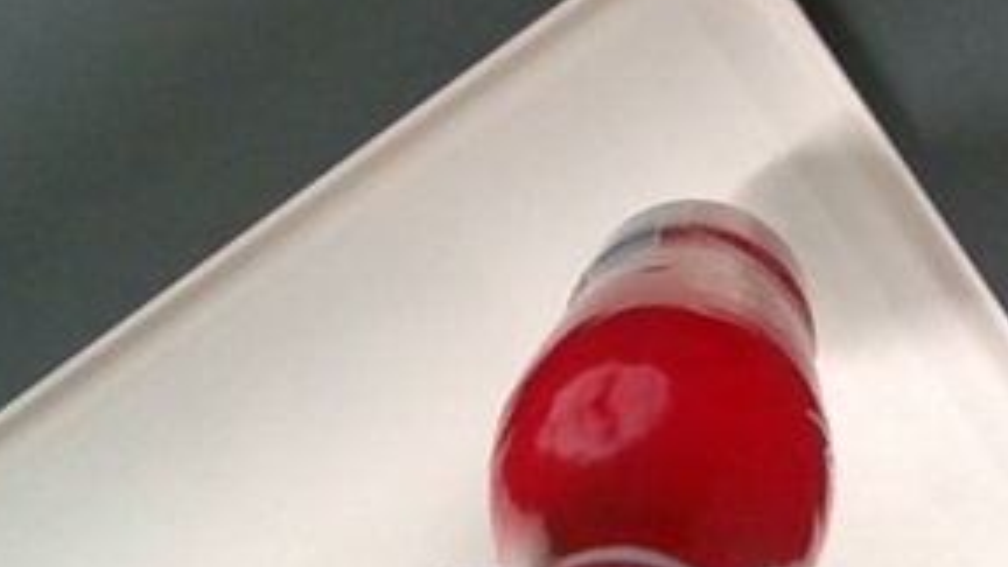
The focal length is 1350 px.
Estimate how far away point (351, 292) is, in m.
0.359
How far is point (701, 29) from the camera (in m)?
0.338
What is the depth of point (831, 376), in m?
0.341
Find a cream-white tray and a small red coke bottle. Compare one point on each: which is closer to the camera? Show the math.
Cream-white tray: pixel (159, 540), depth ≈ 37.3 cm
Small red coke bottle: pixel (659, 453), depth ≈ 15.5 cm
Depths: 15.5 < 37.3
Closer: small red coke bottle
